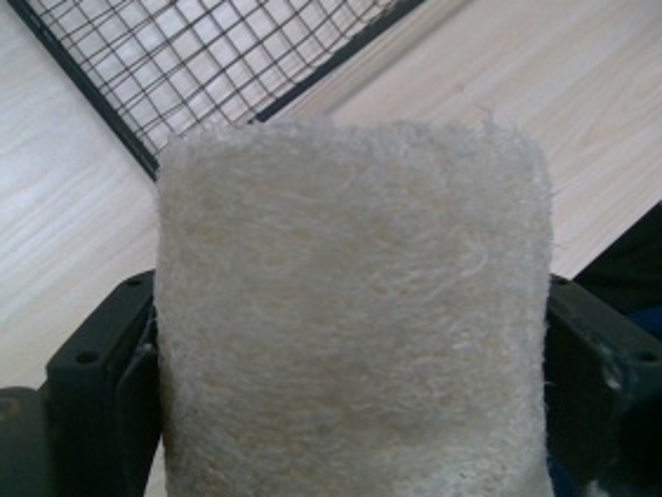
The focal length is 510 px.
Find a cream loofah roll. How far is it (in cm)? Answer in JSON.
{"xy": [352, 262], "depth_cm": 6.2}
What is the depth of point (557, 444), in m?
0.082
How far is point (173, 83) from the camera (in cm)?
25.4
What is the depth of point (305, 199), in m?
0.062
